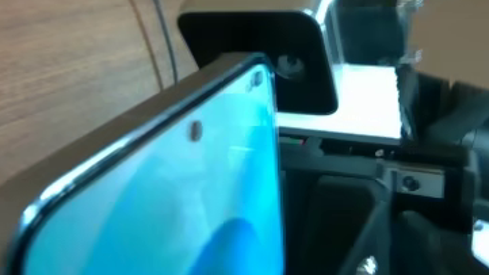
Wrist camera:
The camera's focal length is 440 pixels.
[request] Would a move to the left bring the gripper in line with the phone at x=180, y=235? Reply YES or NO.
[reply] YES
